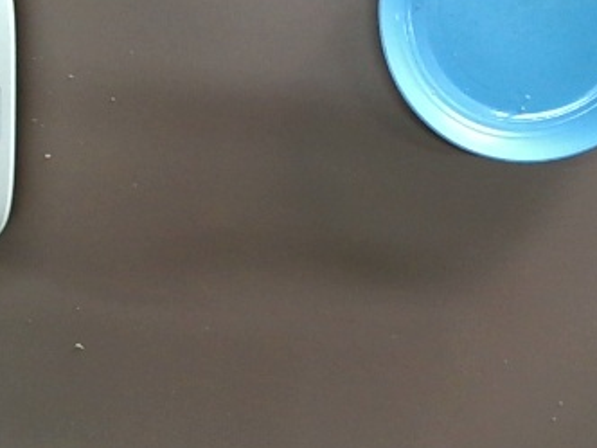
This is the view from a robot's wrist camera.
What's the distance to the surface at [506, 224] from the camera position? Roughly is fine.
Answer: 51 centimetres.
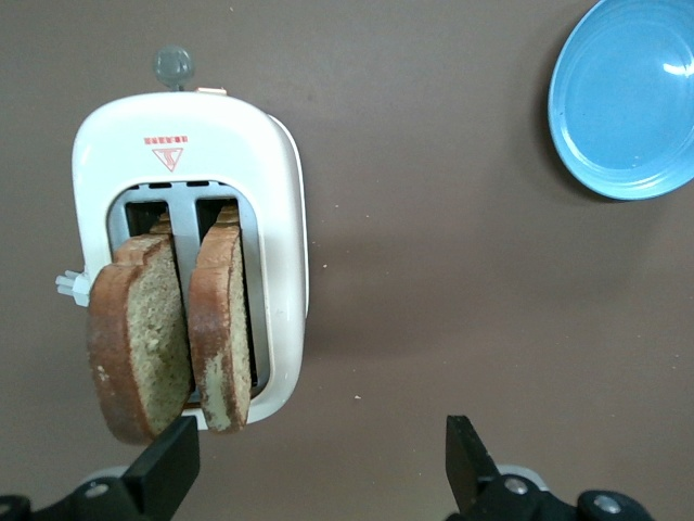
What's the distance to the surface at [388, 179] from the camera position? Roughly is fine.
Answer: 42 centimetres.
